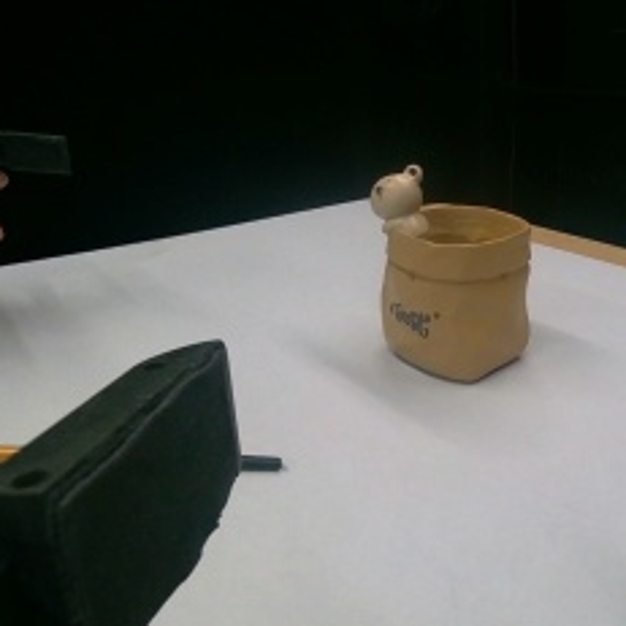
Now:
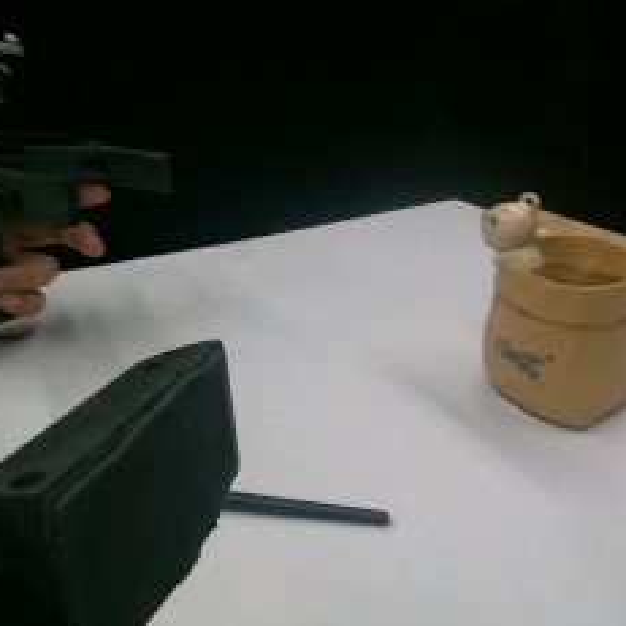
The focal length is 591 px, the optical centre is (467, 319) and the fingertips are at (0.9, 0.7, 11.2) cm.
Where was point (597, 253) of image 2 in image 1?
[484, 222]
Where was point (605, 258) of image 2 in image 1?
[491, 227]
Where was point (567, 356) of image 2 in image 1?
[451, 311]
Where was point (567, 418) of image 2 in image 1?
[458, 373]
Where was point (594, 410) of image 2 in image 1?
[483, 365]
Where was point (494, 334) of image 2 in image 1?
[389, 300]
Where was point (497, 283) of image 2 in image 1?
[388, 251]
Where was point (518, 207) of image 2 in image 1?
[403, 177]
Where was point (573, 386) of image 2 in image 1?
[459, 340]
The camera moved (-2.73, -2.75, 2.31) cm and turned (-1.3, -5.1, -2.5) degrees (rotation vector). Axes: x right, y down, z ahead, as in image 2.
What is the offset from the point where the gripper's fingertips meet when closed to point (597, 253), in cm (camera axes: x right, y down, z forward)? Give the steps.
In image 1: (484, 222)
Lens distortion: small
Without the rotation = (484, 222) rotated by (1.3, 5.1, 2.5) degrees = (542, 209)
Disparity in x = 542 - 597 = -55 px
Pixels from centre = 542 - 467 = 75 px
Depth = (focal length · move right - pixels from centre · move ahead) / disparity = (591 · (-2.73) - 75 · 2.31) / (-55) = (-1613.43 - 173.25) / (-55) = -1786.68 / (-55) = 32.5 cm
Right of the camera = (x - centre x) · depth / focal length = (597 - 467) · 32.5 / 591 = 7.1 cm
Down from the camera = (y - centre y) · depth / focal length = (253 - 319) · 32.5 / 591 = -3.6 cm
From the fingertips = (right, down, depth) - fingertips = (7.1, -3.6, 32.5) - (0.9, 0.7, 11.2) = (6.2, -4.3, 21.3) cm
Would closing now pinch that exact spot? no
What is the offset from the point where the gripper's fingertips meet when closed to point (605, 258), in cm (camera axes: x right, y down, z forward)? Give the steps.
In image 1: (491, 227)
Lens distortion: small
Without the rotation = (491, 227) rotated by (1.3, 5.1, 2.5) degrees = (549, 215)
Disparity in x = 549 - 605 = -56 px
Pixels from centre = 549 - 467 = 82 px
Depth = (focal length · move right - pixels from centre · move ahead) / disparity = (591 · (-2.73) - 82 · 2.31) / (-56) = (-1613.43 - 189.42) / (-56) = -1802.85 / (-56) = 32.2 cm
Right of the camera = (x - centre x) · depth / focal length = (605 - 467) · 32.2 / 591 = 7.5 cm
Down from the camera = (y - centre y) · depth / focal length = (258 - 319) · 32.2 / 591 = -3.3 cm
From the fingertips = (right, down, depth) - fingertips = (7.5, -3.3, 32.2) - (0.9, 0.7, 11.2) = (6.6, -4.0, 21.0) cm
Would closing now pinch that exact spot? no
